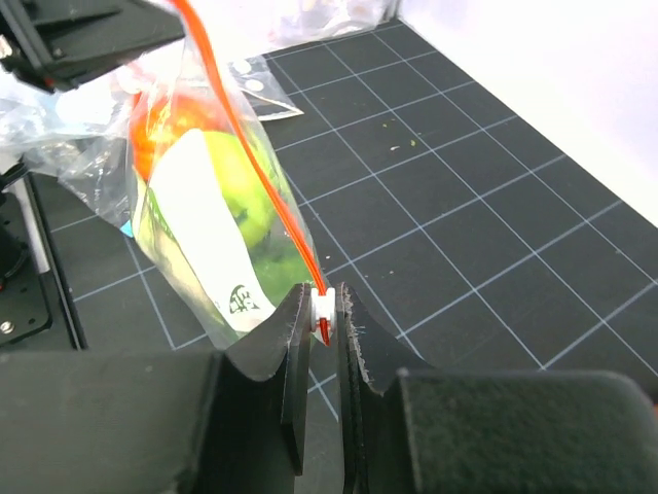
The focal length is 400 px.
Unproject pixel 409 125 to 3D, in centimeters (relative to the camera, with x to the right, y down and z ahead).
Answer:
(12.4, -19.0, 62.8)

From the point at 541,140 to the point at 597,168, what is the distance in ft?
0.299

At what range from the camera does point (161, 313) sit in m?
0.426

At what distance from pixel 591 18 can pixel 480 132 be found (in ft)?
0.646

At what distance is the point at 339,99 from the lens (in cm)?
64.7

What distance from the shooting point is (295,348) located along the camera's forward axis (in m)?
0.086

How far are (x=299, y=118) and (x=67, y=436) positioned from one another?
62.1 cm

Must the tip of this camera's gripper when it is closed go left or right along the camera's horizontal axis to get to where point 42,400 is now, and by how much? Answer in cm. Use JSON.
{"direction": "left", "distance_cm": 2.0}

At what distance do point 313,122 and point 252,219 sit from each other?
0.460 meters

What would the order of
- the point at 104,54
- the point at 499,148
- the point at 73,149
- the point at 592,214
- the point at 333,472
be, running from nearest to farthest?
the point at 104,54
the point at 333,472
the point at 73,149
the point at 592,214
the point at 499,148

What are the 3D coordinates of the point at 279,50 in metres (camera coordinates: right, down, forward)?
(-0.091, -0.345, 0.707)

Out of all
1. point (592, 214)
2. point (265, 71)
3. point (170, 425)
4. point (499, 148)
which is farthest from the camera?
point (265, 71)

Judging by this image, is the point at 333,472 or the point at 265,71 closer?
the point at 333,472

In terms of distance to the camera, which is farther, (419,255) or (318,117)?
(318,117)

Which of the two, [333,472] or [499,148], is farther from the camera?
[499,148]

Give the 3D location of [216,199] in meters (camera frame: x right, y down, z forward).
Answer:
(-0.054, -0.023, 0.192)

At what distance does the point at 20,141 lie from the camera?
17.74 inches

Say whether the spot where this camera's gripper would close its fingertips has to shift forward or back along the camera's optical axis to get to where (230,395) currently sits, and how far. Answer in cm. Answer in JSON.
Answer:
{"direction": "back", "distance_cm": 11.3}

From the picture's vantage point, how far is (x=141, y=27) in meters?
0.241

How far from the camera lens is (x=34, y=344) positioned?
39.6 cm

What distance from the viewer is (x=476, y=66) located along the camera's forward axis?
0.716 meters

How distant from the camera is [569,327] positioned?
1.498 feet

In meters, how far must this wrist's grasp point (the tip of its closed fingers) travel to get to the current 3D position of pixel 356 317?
0.044

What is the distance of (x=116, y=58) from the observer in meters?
0.241

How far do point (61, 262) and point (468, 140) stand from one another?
574mm

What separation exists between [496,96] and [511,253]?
1.075ft

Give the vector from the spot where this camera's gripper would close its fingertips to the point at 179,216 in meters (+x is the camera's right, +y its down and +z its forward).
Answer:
(-0.074, -0.033, 0.053)
